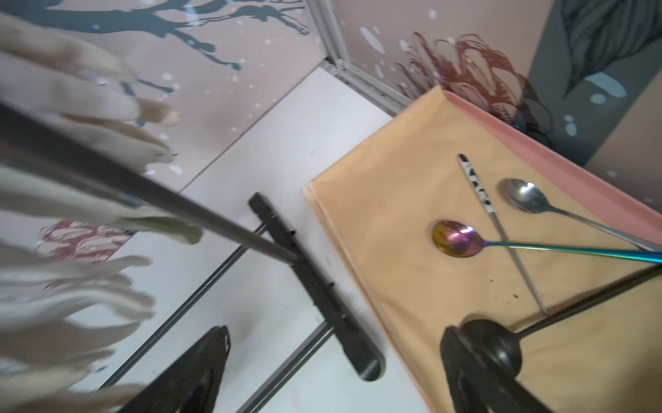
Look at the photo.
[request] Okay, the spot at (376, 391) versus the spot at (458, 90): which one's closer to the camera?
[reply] spot at (376, 391)
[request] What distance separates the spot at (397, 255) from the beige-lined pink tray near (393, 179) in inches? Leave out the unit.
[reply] 4
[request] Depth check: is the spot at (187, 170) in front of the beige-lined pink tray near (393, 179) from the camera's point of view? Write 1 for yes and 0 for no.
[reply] 0
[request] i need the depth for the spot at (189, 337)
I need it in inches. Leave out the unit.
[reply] 15
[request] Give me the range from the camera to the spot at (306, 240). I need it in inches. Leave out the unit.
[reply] 14
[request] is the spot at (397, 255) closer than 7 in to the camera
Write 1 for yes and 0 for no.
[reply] 0
